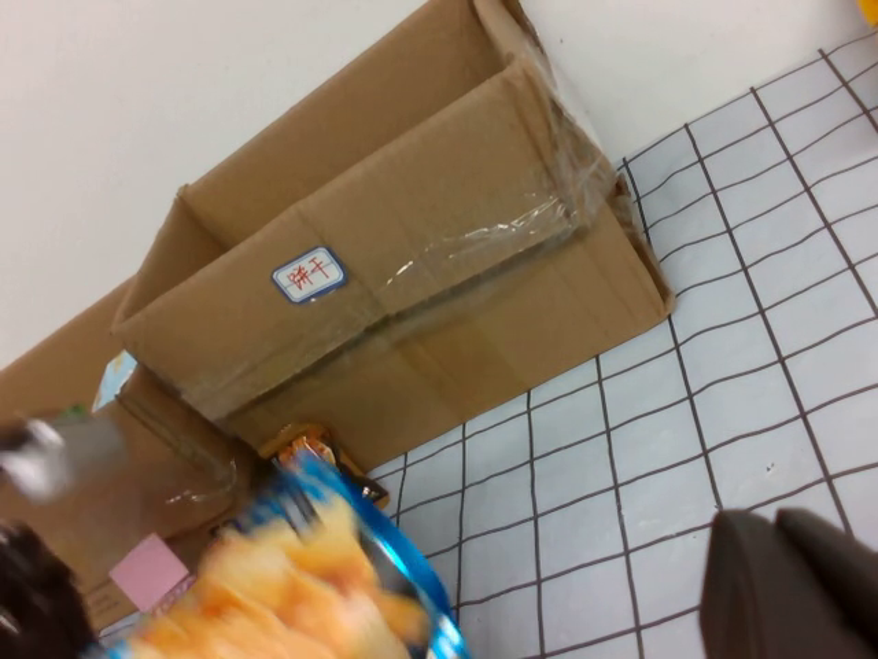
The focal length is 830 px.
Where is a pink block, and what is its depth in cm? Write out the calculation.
Position in the image: (151, 570)
Endpoints: (130, 553), (167, 592)
Size in pixels = √((167 − 130)² + (592 − 553)²) = 54 px
Physical size ≈ 3.5 cm
Depth = focal length × physical size ÷ size in pixels = 830 × 3.5 ÷ 54 = 53.8 cm
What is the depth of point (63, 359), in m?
0.721
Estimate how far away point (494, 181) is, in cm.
41.3
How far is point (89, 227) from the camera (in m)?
0.679
